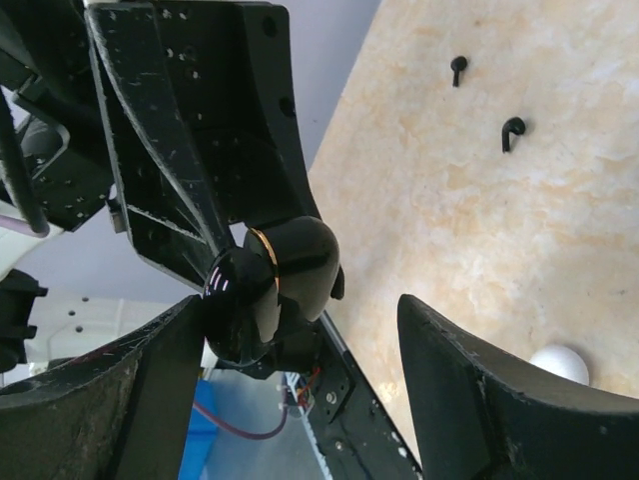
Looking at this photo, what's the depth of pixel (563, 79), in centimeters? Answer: 35.9 centimeters.
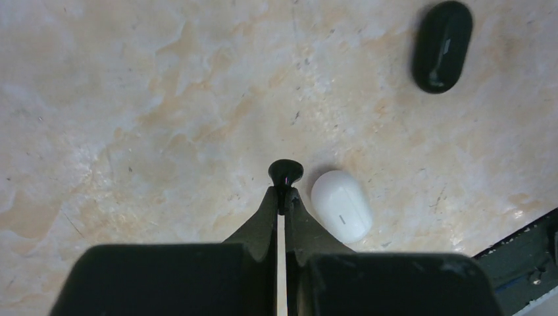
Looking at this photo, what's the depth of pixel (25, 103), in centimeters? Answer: 16.5 centimeters.
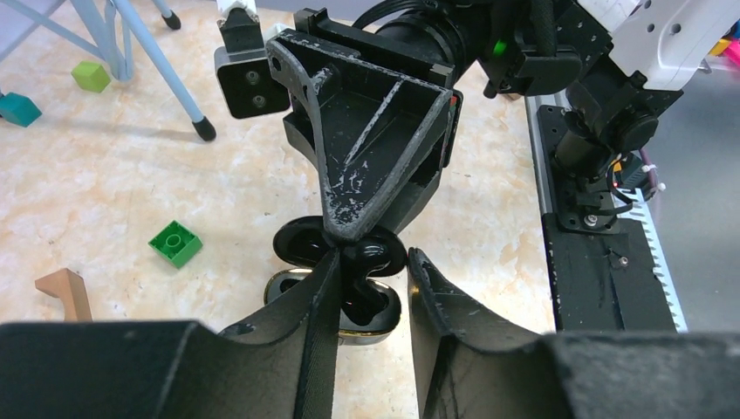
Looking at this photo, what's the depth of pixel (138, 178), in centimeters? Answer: 41.3 centimeters.
